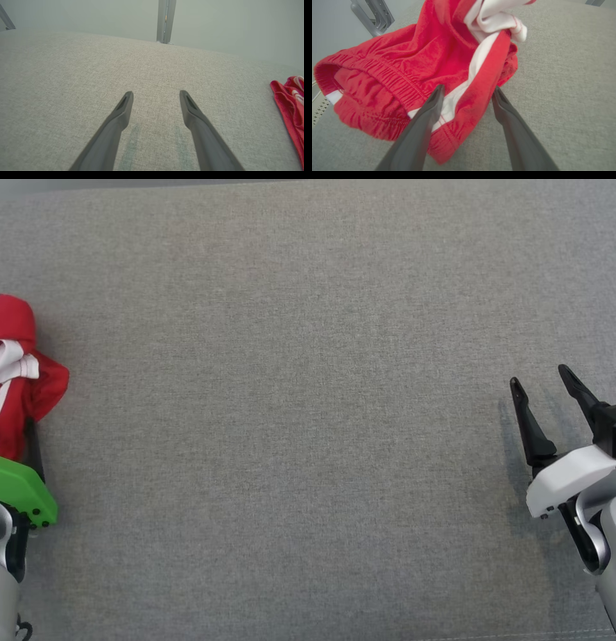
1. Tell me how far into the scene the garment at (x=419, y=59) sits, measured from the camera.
~4.1 inches
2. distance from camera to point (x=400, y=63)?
~3.9 inches
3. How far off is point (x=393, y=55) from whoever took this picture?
~4.1 inches
